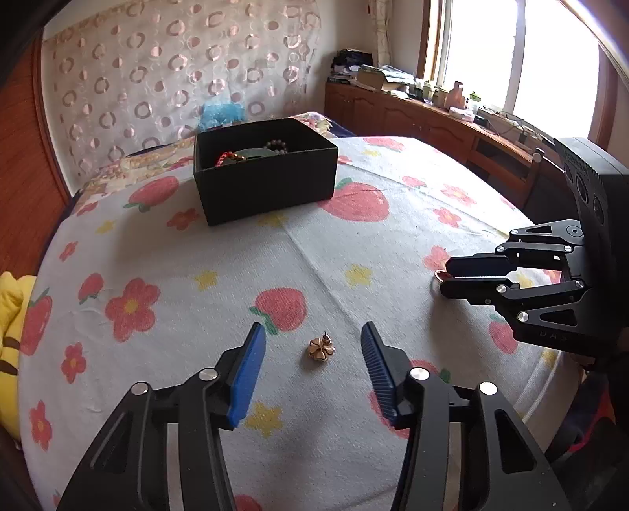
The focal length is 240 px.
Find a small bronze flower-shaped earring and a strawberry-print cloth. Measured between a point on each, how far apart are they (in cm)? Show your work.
Small bronze flower-shaped earring: at (319, 350), depth ≈ 13.3 cm
Strawberry-print cloth: at (177, 297), depth ≈ 15.5 cm
Difference across the image ≈ 10.5 cm
Depth difference = 15.5 - 13.3 = 2.2 cm
Straight-line distance = √(difference across the image² + depth difference²) = √(10.5² + 2.2²) = 10.7 cm
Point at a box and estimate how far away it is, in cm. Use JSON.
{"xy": [236, 190], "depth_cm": 19.1}
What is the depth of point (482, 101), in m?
1.039
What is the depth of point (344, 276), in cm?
17.5
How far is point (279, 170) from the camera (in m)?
0.193
